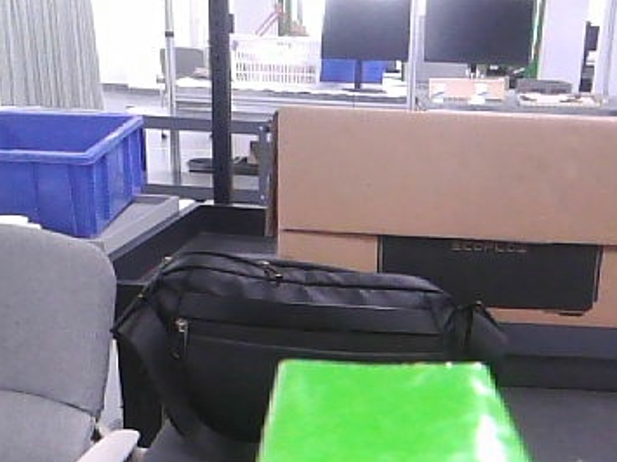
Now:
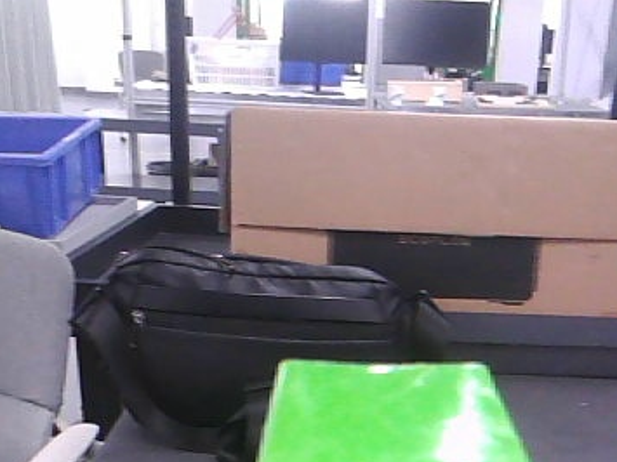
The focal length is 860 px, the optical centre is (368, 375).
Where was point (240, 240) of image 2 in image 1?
[287, 246]
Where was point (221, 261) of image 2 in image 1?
[268, 268]
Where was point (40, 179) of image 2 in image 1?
[83, 178]
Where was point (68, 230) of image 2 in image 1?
[110, 229]
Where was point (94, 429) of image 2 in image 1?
[135, 436]
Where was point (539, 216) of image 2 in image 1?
[600, 222]
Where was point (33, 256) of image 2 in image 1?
[75, 256]
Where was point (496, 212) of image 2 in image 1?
[555, 218]
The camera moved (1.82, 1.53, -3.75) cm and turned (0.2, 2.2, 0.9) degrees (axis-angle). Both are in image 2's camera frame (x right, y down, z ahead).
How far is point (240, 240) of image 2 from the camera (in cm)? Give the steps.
Match in image 1: (287, 246)
Lens distortion: small
With the camera's turn undone = (287, 246) rotated by (-0.2, -2.2, -0.9) degrees = (252, 250)
Parallax in x = 252 − 240 = 12 px
Pixels from centre = 252 − 368 = -116 px
Depth = (focal length × move right − pixels from centre × move ahead) ÷ parallax = (860 × 1.82 − (-116) × (-3.75)) ÷ 12 = (1565.2 − 435) ÷ 12 = 1130.2 ÷ 12 = 94.2 cm
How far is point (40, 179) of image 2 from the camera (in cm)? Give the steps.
Match in image 1: (83, 178)
Lens distortion: small
With the camera's turn undone = (83, 178) rotated by (-0.2, -2.2, -0.9) degrees = (43, 183)
Parallax in y = 183 − 179 = 4 px, too small to triangulate
Depth by eye ≈ 150.3 cm
